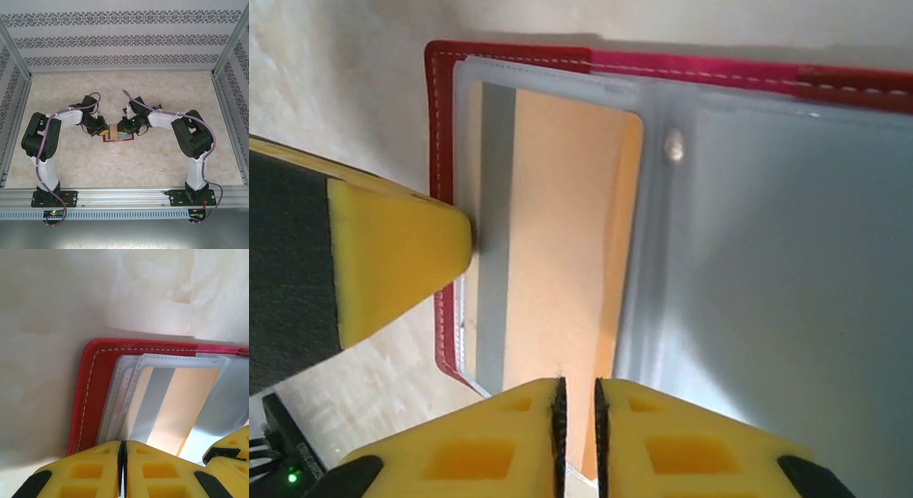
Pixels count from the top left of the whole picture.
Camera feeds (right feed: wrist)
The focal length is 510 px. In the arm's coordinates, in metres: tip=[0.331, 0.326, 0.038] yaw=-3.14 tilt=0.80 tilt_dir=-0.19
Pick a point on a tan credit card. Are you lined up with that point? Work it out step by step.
Tan credit card: pixel (560, 233)
Going straight down, the gripper lands at: (656, 352)
Error right in the picture ≈ -0.028 m
Error up in the picture ≈ 0.020 m
Picture right, in the arm's axes = (cos(yaw), sin(yaw)) = (cos(-3.14), sin(-3.14)) = (-1.000, -0.002)
Picture up, in the arm's axes = (-sin(yaw), cos(yaw)) = (0.002, -1.000)
Move = error right * picture right + error up * picture up = -0.028 * (-1.000, -0.002) + 0.020 * (0.002, -1.000) = (0.028, -0.020) m
New position = tip + move = (0.331, 0.326) + (0.028, -0.020) = (0.359, 0.306) m
Distance to move = sqrt(0.028^2 + (-0.020)^2) = 0.034 m
Lined up (within 0.02 m)? 0.034 >= 0.02, so no
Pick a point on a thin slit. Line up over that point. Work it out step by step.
Thin slit: pixel (640, 207)
Going straight down, the gripper lands at: (656, 352)
Error right in the picture ≈ -0.006 m
Error up in the picture ≈ 0.031 m
Picture right, in the arm's axes = (cos(yaw), sin(yaw)) = (cos(-3.14), sin(-3.14)) = (-1.000, -0.002)
Picture up, in the arm's axes = (-sin(yaw), cos(yaw)) = (0.002, -1.000)
Move = error right * picture right + error up * picture up = -0.006 * (-1.000, -0.002) + 0.031 * (0.002, -1.000) = (0.006, -0.031) m
New position = tip + move = (0.331, 0.326) + (0.006, -0.031) = (0.337, 0.295) m
Distance to move = sqrt(0.006^2 + (-0.031)^2) = 0.032 m
Lined up already (within 0.02 m)? 0.032 >= 0.02, so no
